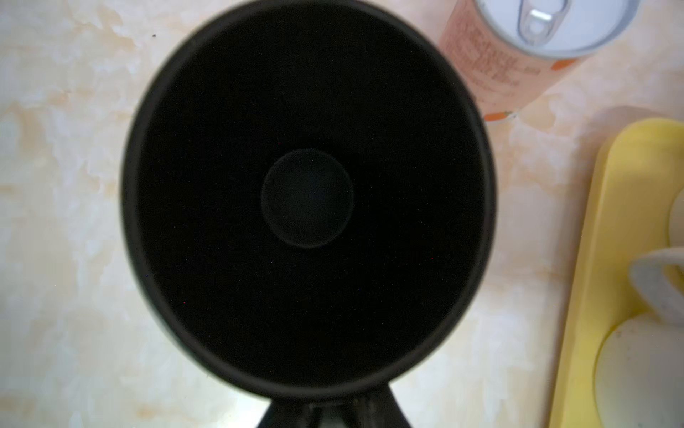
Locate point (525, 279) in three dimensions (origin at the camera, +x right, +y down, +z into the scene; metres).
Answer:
(0.122, 0.045, 0.151)

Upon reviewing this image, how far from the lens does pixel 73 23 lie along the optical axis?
0.196 m

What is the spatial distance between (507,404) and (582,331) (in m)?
0.060

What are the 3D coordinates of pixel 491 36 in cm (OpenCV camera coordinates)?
(7.7, -7.5, 11.5)

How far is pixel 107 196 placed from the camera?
0.565ft

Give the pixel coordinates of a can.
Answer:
(536,48)

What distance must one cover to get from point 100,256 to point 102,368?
0.067 m

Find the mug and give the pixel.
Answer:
(307, 200)

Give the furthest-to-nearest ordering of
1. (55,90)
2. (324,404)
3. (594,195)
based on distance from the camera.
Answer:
(55,90) > (594,195) > (324,404)

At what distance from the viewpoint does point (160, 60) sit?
0.612ft

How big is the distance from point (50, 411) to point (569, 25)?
0.355 metres

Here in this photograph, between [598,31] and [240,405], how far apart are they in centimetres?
26.5

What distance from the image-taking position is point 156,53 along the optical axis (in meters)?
0.188

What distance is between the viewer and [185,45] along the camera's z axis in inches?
2.05

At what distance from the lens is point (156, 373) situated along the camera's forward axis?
15.3 centimetres

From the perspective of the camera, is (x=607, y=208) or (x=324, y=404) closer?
(x=324, y=404)

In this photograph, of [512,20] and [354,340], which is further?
[512,20]

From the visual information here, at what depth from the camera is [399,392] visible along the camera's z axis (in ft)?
0.477

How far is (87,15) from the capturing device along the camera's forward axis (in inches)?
7.72
